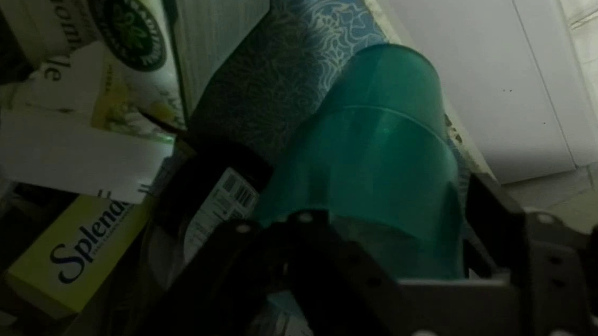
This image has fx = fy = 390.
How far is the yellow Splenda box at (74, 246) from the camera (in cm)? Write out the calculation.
Actual size ≈ 4.8 cm
Edges: (49, 226), (109, 274)
Size in the image = √((109 − 49)² + (274 − 226)²) = 77 px
Distance from the camera = focal length × actual size ÷ size in the image = 390 × 4.8 ÷ 77 = 24.3 cm
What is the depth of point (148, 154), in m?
0.147
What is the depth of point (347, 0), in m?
0.218
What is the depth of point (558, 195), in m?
0.372
